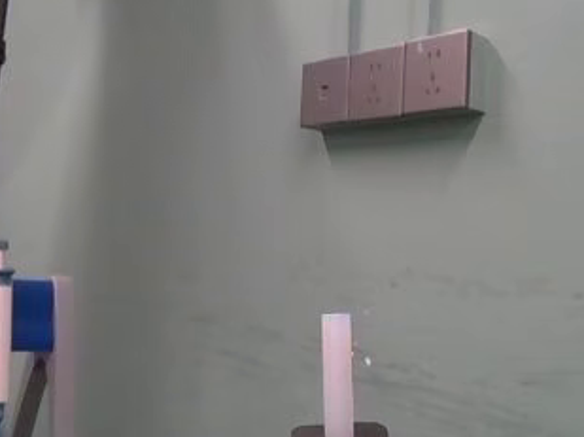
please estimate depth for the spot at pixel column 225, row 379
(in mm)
1102 millimeters
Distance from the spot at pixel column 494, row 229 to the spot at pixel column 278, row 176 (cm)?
35.7 centimeters
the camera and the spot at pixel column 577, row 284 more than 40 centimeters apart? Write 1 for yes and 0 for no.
1
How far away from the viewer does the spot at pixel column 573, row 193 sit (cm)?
72.6 centimeters
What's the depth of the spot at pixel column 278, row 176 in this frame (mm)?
1051 millimeters
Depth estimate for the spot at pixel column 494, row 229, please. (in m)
0.788 meters
